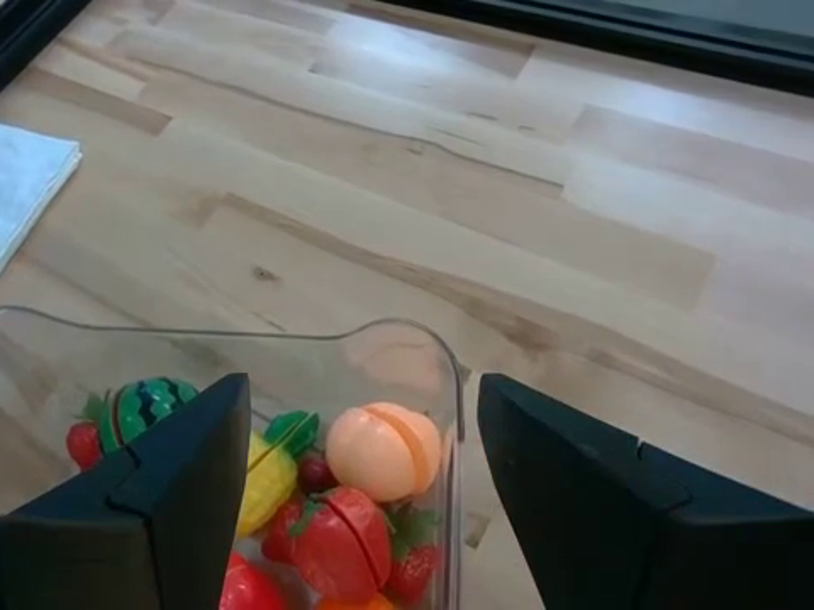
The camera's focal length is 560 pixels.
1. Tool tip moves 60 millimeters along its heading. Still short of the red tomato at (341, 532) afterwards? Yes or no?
Yes.
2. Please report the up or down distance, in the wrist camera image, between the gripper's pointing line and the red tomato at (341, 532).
Down: 128 millimeters.
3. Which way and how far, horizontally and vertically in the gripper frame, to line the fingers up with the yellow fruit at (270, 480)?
Left: 40 millimeters, down: 131 millimeters.
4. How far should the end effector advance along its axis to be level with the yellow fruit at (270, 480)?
~141 millimeters.
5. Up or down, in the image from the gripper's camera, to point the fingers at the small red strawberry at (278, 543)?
Down.
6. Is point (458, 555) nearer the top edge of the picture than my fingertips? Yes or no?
No.
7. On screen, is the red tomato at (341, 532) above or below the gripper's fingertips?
Below.
